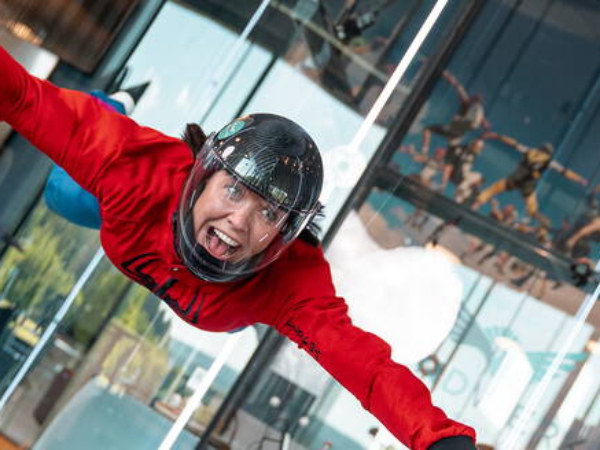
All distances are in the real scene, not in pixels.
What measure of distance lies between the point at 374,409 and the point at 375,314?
173cm

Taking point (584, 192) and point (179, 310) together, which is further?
point (584, 192)

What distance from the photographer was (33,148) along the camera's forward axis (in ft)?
12.8

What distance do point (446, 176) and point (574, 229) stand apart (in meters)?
0.51

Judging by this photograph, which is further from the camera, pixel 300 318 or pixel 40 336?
pixel 40 336

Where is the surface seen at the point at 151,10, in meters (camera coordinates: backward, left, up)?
(-3.99, 0.57, 0.83)

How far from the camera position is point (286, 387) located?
3917 millimetres

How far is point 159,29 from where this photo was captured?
3971 mm

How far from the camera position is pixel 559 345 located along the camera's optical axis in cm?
388

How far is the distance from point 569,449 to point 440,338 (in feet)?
1.96

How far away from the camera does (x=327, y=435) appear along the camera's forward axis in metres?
3.88

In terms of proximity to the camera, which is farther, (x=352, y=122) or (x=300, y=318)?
(x=352, y=122)

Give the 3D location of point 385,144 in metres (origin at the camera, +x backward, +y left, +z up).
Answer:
(-4.01, -0.32, 0.31)

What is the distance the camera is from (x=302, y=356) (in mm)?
3929

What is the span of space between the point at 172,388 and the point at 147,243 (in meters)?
1.51

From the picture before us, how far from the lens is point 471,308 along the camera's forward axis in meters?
3.94

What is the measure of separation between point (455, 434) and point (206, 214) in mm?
698

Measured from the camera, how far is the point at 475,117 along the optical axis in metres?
4.12

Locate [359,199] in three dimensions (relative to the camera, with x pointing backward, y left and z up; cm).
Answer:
(-397, -22, 10)

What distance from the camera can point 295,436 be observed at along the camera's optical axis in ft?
12.7

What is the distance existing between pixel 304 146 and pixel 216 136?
0.65 feet
